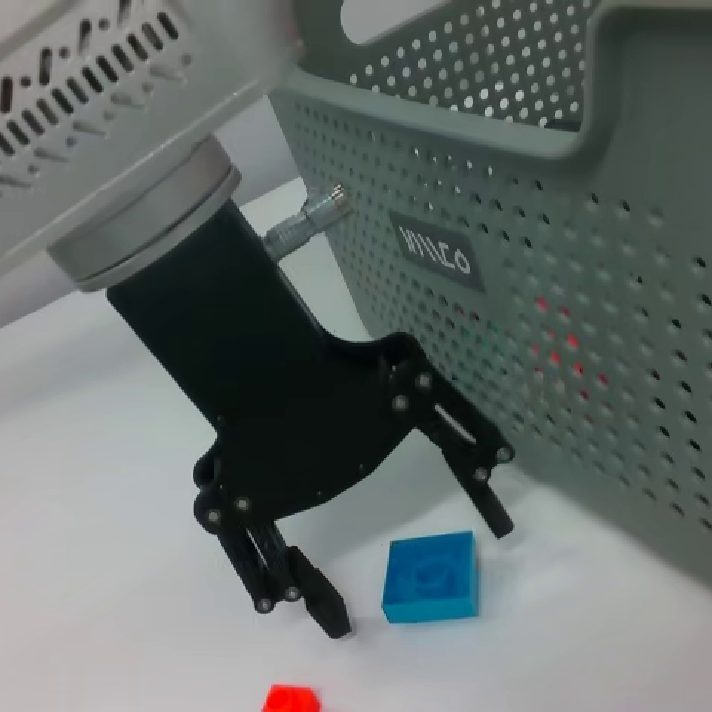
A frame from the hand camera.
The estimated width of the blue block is 0.033 m.
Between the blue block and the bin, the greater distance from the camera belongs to the blue block.
